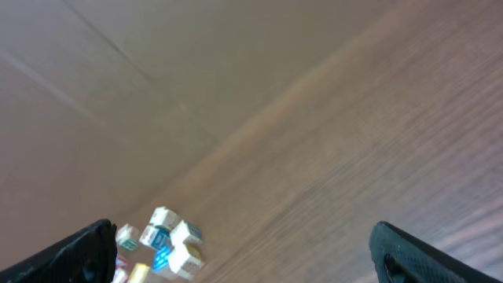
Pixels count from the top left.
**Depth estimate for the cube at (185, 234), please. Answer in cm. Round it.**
Looks like 37 cm.

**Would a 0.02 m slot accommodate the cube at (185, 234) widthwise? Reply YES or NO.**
NO

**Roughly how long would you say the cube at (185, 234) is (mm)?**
Somewhere around 44 mm.

